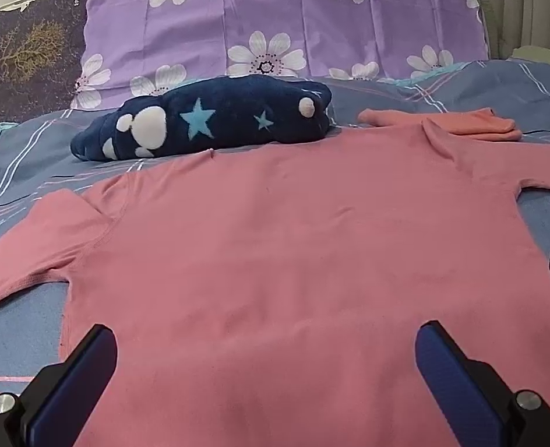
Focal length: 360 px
[INFO] pink shirt in frame: yes
[INFO] farther target (the surface at (172, 34), the surface at (524, 323)): surface at (172, 34)
[INFO] depth of the surface at (356, 101) (inches): 28
